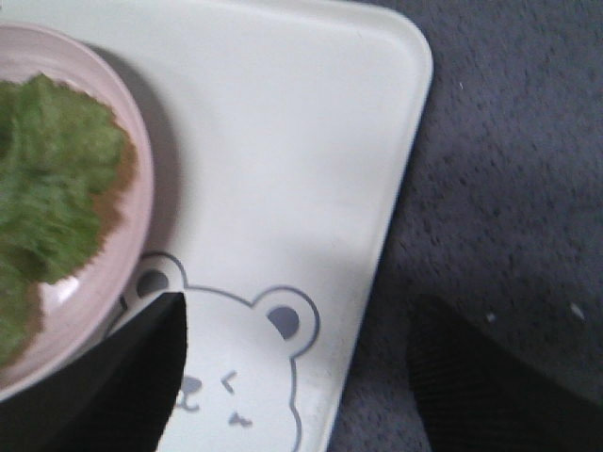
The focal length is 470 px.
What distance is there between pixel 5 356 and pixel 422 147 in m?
0.232

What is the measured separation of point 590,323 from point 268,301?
0.146m

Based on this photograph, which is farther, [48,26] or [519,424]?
[48,26]

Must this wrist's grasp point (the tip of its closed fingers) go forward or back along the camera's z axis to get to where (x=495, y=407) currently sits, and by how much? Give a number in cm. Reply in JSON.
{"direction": "back", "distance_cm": 4.5}

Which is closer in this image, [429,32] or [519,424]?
[519,424]

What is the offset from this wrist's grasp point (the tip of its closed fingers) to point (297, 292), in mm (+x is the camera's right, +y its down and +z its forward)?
(-2, 10, 109)

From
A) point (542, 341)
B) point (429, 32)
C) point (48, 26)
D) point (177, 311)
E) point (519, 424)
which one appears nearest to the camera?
point (519, 424)

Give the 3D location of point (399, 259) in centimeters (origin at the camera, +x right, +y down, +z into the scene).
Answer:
(4.7, 2.3, 22.8)

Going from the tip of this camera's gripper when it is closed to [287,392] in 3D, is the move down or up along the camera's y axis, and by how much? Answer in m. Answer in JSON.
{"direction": "down", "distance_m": 0.055}

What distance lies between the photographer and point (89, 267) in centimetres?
24.5

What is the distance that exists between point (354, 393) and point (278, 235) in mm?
83

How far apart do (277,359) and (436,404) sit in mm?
132

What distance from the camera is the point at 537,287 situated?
216mm

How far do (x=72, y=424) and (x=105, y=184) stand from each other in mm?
192

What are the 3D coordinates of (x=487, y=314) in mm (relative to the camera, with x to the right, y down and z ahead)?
(85, 47, 216)

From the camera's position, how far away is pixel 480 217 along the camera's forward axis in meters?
0.226

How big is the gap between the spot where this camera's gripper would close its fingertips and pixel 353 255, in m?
0.110

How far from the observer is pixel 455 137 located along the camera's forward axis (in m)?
0.237

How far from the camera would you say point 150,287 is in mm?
240

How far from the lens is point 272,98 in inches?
9.89

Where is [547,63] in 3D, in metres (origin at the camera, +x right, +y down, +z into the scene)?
(0.126, -0.076, 0.241)

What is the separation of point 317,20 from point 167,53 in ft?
0.282

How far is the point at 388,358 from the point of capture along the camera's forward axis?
22.2 centimetres

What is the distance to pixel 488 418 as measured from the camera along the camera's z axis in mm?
78

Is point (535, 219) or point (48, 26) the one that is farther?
point (48, 26)

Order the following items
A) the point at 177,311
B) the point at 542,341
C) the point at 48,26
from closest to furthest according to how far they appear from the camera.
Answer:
the point at 177,311 → the point at 542,341 → the point at 48,26

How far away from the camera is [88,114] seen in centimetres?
24.9
